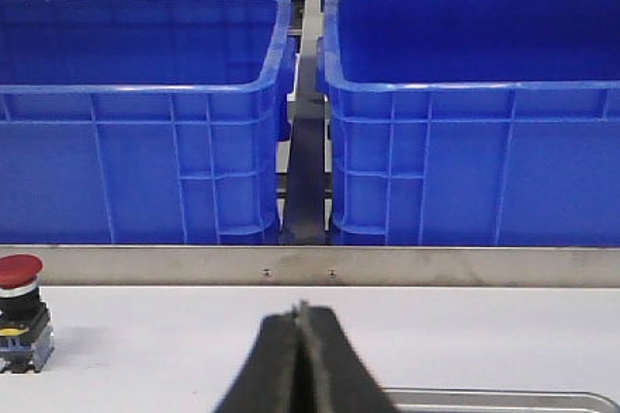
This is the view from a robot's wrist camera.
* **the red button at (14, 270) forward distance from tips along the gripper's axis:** 317 millimetres
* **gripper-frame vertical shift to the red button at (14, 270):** Down 155 millimetres
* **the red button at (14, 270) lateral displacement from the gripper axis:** Left 189 millimetres
